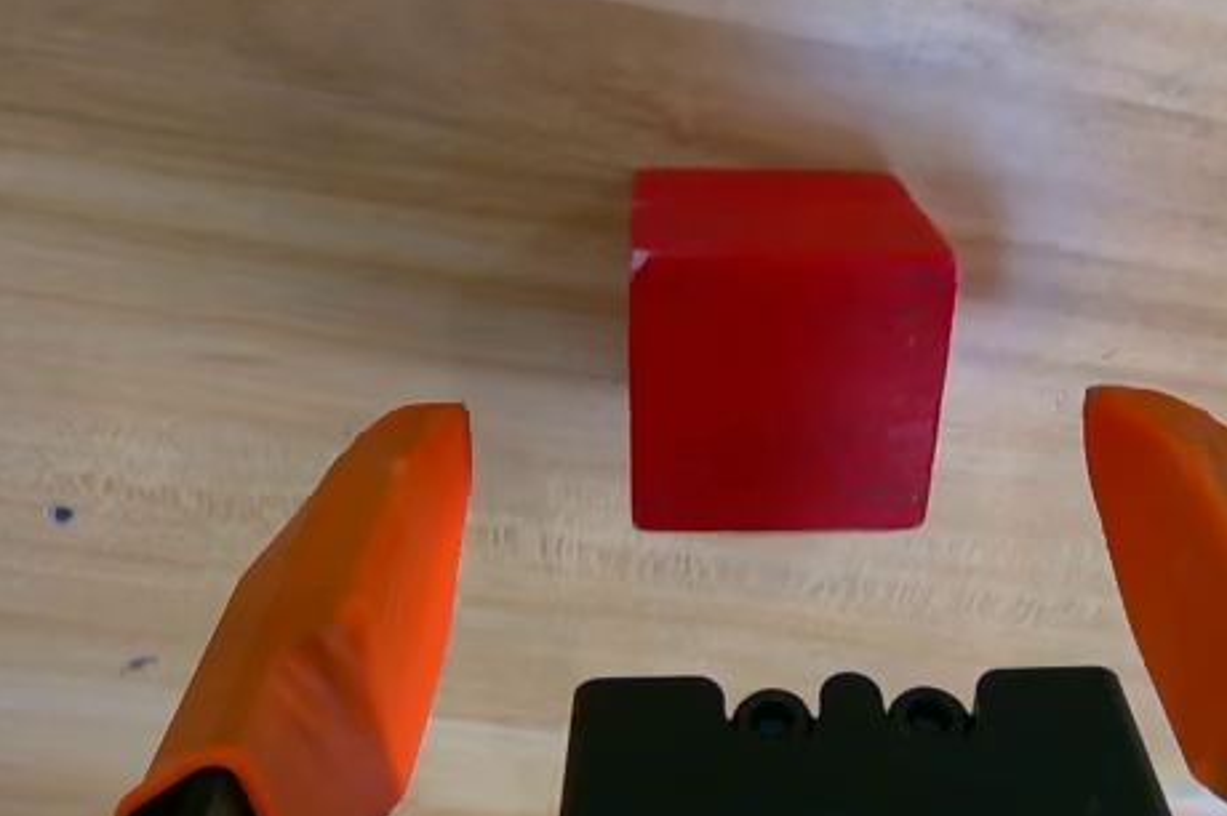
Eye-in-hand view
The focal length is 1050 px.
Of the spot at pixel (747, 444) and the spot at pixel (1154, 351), the spot at pixel (1154, 351) is lower.
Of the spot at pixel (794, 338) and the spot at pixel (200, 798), the spot at pixel (794, 338) is lower.
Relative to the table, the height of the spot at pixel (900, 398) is 0.041 m.
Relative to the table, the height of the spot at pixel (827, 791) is 0.108 m.
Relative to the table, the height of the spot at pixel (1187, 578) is 0.070 m.
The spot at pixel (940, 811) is 0.110 m above the table.
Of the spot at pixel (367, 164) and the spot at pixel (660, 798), the spot at pixel (367, 164) is lower.
